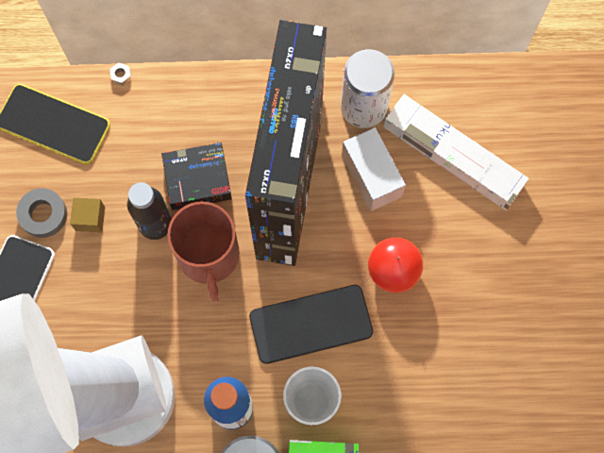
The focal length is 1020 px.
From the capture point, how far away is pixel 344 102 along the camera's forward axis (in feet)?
4.55

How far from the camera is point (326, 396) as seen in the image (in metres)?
1.33

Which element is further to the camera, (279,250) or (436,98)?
(436,98)

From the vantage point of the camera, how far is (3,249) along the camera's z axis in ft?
4.53

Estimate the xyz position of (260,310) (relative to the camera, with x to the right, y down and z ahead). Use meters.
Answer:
(-0.056, 0.111, 1.359)

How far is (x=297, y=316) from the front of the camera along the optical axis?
135.7 centimetres

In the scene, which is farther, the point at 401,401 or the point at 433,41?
the point at 433,41

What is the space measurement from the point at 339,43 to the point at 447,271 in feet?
2.74

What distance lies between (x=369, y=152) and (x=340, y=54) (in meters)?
0.81

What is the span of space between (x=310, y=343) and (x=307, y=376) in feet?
0.22

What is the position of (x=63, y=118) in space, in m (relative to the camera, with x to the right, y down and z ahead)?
(-0.333, -0.151, 1.431)

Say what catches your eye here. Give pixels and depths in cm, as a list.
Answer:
- can (366, 88): 132.1 cm
- block (87, 214): 136.4 cm

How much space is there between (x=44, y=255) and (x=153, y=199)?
0.660 feet

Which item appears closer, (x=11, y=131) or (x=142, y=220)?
(x=142, y=220)

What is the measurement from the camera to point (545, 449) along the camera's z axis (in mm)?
1319

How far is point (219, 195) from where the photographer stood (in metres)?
1.38

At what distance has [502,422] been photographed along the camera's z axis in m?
1.33

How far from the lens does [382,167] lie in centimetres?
136.3
